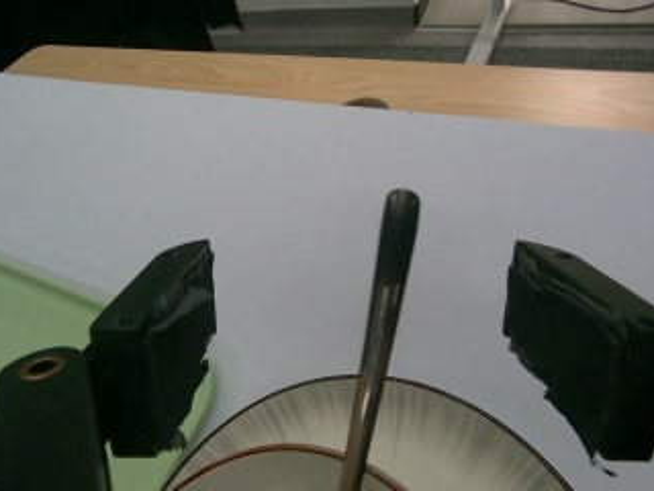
Input: From the camera's point of view, how much farther is the spot at x=236, y=48 than the spot at x=162, y=224? [cm] Reply in plain English.
Output: The spot at x=236, y=48 is farther from the camera than the spot at x=162, y=224 by 147.2 cm.
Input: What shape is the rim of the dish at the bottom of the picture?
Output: Its visible rim is curved, like part of a circle.
Input: am i right that the plate at x=442, y=424 is further from camera than the spot at x=315, y=162
Return a boolean.
Output: False
Input: Is the spot at x=585, y=399 less than 4 cm from the camera? Return a boolean.
Output: False
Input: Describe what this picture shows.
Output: A gripper's two dark, worn fingers are open on either side of a shiny metal handle that rises from a streaked, dark-rimmed dish on a white-covered table, with a light green item at the left.
Input: Estimate how far from the lens the spot at x=21, y=299 is. [cm] Reply in plain English.
Output: From the lens, the spot at x=21, y=299 is about 30.6 cm away.
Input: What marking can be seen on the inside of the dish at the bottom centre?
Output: It has fine grey streaks spreading out towards the rim.
